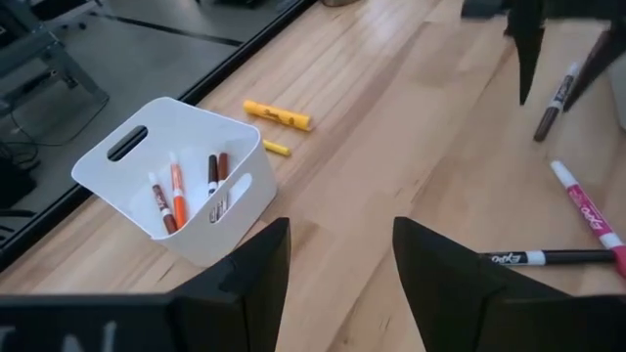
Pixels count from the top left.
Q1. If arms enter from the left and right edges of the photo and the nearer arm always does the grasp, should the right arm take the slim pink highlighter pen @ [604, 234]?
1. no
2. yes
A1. 2.

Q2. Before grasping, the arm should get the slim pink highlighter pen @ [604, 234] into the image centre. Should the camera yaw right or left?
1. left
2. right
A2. 2.

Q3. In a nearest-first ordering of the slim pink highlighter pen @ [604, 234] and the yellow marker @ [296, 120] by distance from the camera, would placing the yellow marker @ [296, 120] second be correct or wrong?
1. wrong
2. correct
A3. 2.

